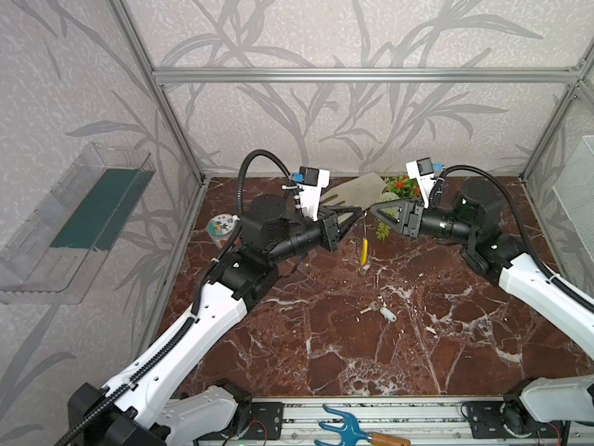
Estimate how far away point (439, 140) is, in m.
1.18
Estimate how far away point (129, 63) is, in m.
0.90
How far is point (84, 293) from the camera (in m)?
0.59
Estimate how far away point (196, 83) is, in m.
1.01
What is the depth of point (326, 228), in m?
0.58
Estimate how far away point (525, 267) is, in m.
0.54
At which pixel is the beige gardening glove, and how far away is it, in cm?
(361, 190), 119.5 cm
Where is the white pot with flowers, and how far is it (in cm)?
(398, 187), 99.6 cm
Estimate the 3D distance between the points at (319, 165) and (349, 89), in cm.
31.8
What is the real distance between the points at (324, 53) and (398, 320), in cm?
74.7
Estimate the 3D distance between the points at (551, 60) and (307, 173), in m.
0.82
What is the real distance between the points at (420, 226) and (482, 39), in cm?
60.5
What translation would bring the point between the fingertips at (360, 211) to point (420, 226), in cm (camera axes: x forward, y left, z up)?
-2.8, -11.2, -2.9
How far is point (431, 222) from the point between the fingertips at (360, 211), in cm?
13.5
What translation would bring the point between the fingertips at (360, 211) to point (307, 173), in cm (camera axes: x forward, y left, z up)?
-7.9, 9.4, 6.6
